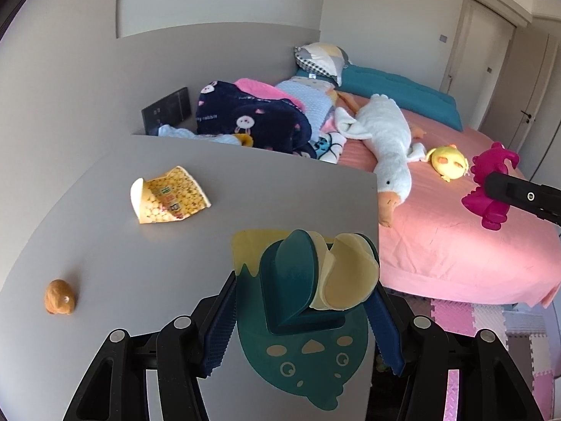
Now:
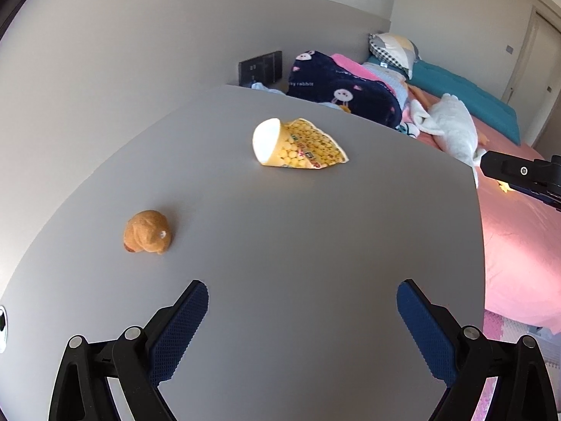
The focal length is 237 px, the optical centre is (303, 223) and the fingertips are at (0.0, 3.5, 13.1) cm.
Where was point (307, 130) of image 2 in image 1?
[180, 178]
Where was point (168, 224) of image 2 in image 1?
[72, 289]
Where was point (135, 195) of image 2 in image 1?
[50, 265]
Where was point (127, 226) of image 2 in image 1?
[45, 294]
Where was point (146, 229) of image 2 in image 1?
[54, 297]
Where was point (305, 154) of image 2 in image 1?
[170, 208]
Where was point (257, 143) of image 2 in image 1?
[133, 203]
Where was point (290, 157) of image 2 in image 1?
[154, 214]
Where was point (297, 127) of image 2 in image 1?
[172, 177]
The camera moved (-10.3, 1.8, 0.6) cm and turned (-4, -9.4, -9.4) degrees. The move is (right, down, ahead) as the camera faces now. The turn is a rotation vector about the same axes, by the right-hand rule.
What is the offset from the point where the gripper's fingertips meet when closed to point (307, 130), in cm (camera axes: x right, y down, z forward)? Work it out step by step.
Match in image 1: (180, 178)
Lens distortion: too large to triangulate
Depth by eye ≈ 27.7 cm
Right of the camera ≈ 0.5 cm
Down from the camera ≈ -11.4 cm
From the fingertips = (right, down, depth) − fingertips = (0.5, -11.4, 27.7) − (0.0, 3.5, 13.1) = (0.5, -14.9, 14.6) cm
Between the fingers? no
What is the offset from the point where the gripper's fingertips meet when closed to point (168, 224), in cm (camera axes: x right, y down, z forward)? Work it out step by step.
Match in image 1: (72, 289)
Lens distortion: too large to triangulate
Depth by eye ≈ 19.2 cm
Right of the camera ≈ -12.3 cm
Down from the camera ≈ 0.2 cm
From the fingertips = (right, down, depth) − fingertips = (-12.3, 0.2, 19.2) − (0.0, 3.5, 13.1) = (-12.3, -3.3, 6.1) cm
Between the fingers? no
